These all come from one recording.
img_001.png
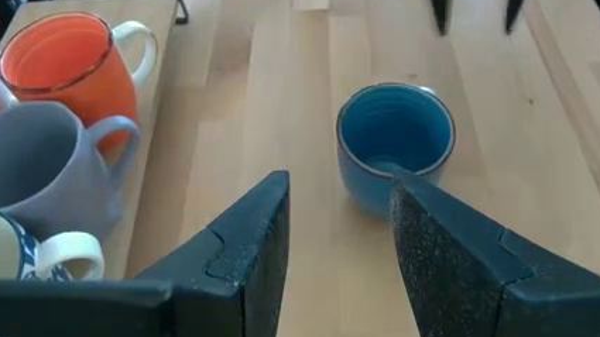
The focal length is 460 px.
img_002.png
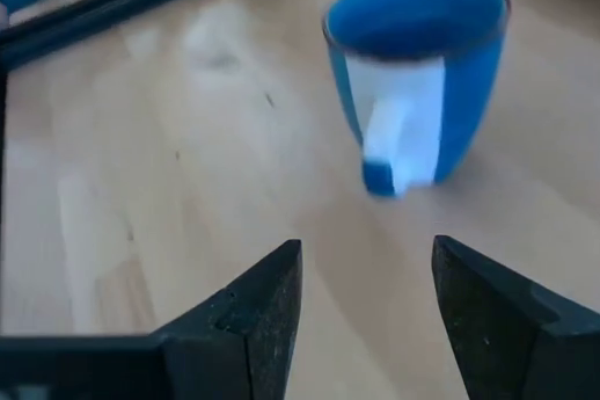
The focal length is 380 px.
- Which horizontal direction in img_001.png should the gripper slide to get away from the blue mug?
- left
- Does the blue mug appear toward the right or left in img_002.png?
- right
